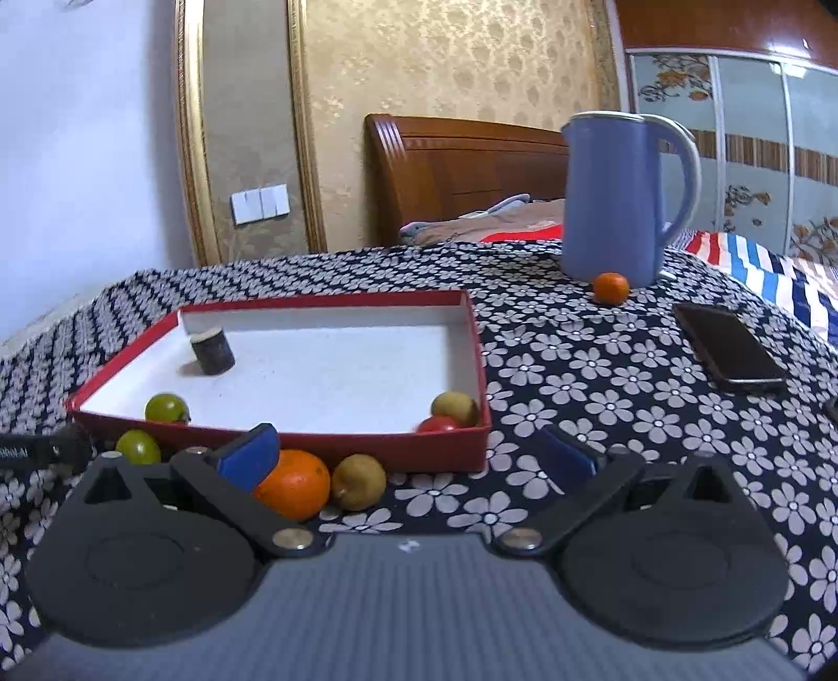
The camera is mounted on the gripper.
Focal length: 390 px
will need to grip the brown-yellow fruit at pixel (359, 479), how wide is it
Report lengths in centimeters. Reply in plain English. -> About 2.8 cm.
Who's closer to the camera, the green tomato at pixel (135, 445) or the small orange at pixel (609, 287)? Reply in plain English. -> The closer one is the green tomato.
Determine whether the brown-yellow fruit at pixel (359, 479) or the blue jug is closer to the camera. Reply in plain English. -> Pretty sure it's the brown-yellow fruit.
